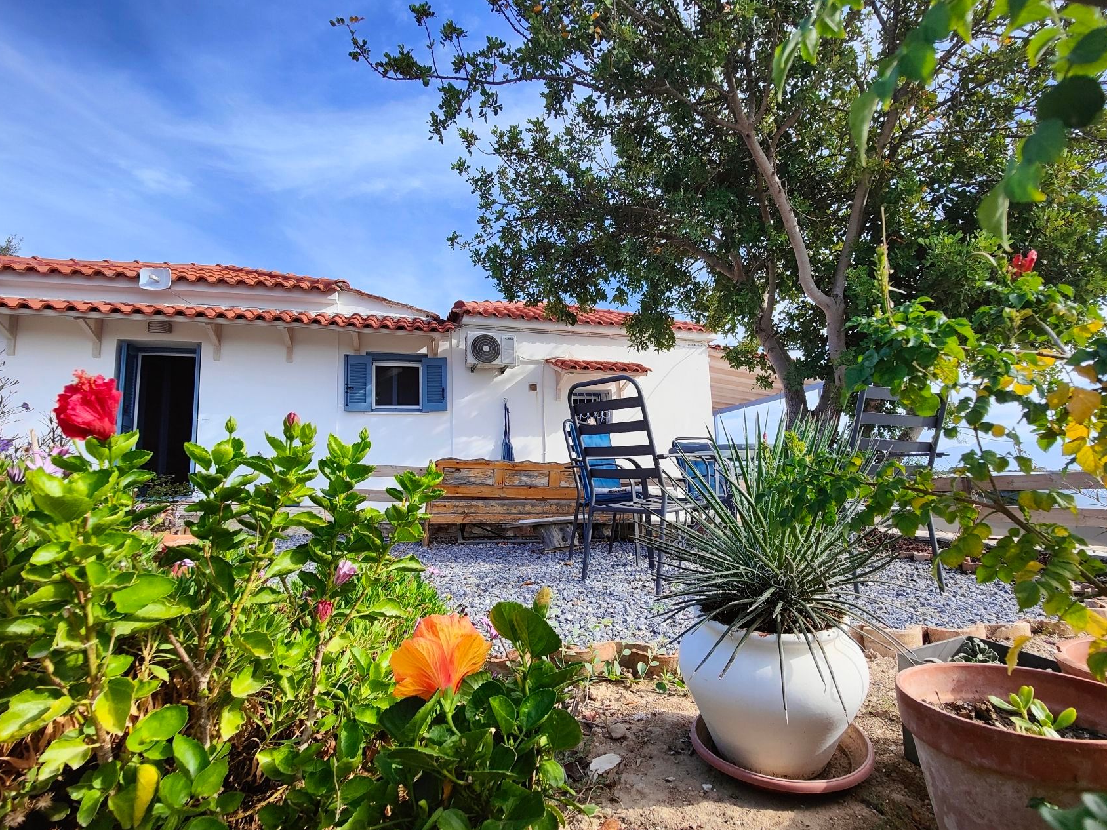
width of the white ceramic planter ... 32 cm.
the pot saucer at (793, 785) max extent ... 35 cm.
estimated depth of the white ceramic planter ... 126 cm.
